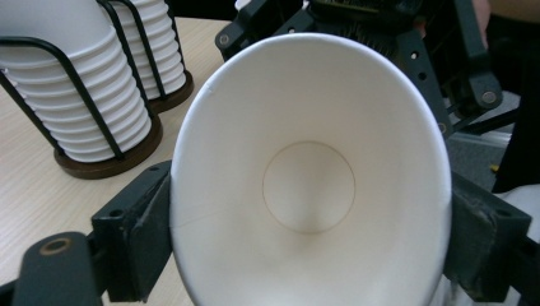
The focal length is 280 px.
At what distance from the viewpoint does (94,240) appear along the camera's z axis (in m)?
0.064

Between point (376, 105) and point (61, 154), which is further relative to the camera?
point (61, 154)

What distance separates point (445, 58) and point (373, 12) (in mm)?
37

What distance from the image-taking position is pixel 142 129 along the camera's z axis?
277 mm

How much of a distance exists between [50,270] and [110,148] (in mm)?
229

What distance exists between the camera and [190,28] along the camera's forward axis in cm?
53.1

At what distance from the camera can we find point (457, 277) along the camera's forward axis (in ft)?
0.221

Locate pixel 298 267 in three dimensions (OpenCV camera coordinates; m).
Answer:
(0.010, 0.040, 0.098)

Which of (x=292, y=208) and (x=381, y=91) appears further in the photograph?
(x=292, y=208)

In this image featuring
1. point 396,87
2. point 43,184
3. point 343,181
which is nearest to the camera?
point 396,87

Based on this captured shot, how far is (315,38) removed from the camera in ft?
0.249

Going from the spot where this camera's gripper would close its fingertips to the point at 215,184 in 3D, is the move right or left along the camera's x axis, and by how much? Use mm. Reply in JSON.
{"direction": "left", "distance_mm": 28}

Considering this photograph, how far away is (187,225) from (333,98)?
0.060 meters

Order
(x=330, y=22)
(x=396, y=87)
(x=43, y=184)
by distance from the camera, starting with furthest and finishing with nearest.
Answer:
(x=43, y=184), (x=330, y=22), (x=396, y=87)

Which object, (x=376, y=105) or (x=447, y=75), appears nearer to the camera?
(x=376, y=105)

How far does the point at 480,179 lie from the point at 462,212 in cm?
113.2

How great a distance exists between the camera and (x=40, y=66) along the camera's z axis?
0.196 metres

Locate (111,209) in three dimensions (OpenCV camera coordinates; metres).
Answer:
(-0.038, 0.013, 0.065)

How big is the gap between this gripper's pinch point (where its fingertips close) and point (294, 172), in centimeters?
0.6

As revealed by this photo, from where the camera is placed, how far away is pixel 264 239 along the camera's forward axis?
109mm

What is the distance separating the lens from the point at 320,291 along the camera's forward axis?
0.289 feet

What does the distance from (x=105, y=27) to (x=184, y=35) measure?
1.007 ft

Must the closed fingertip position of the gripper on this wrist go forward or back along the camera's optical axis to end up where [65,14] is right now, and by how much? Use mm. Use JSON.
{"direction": "forward", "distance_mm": 79}

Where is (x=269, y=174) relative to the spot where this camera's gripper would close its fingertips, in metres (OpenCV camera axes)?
(-0.010, 0.002, 0.007)

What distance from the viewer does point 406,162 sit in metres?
0.079

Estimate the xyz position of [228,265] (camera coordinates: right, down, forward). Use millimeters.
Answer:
(-13, 36, 89)

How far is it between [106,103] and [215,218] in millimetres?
196
